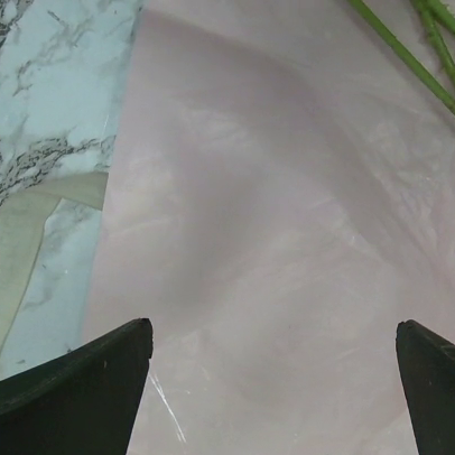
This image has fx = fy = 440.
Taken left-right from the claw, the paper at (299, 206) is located 0.012 metres right.
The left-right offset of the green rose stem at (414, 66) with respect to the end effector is 0.072 metres right.
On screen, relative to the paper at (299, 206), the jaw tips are lower.
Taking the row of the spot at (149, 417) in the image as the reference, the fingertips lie above it.
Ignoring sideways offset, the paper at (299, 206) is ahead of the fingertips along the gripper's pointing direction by 0.116 metres.
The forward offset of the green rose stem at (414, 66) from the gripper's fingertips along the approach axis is 0.151 metres.
